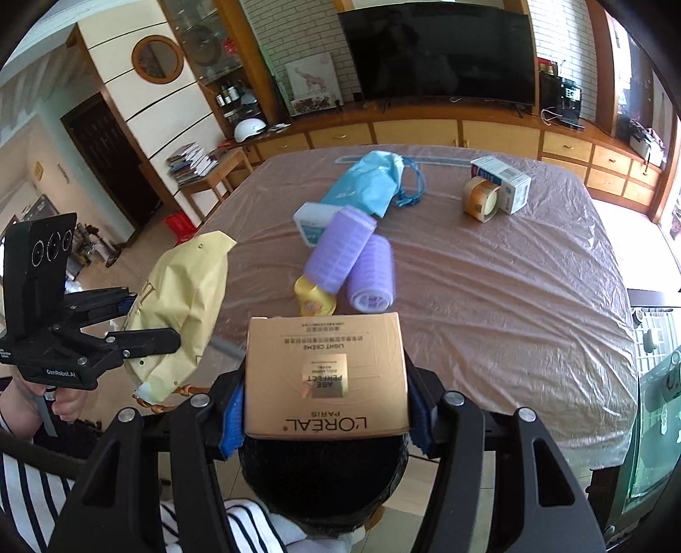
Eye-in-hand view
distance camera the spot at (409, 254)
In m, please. 0.279 m.
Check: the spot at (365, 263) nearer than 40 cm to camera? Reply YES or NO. YES.
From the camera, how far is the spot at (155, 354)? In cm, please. 14.0 cm.
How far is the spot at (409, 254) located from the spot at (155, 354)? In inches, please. 10.2 in.
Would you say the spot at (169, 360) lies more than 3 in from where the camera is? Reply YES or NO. YES.
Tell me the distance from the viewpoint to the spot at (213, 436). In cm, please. 6.3 cm.
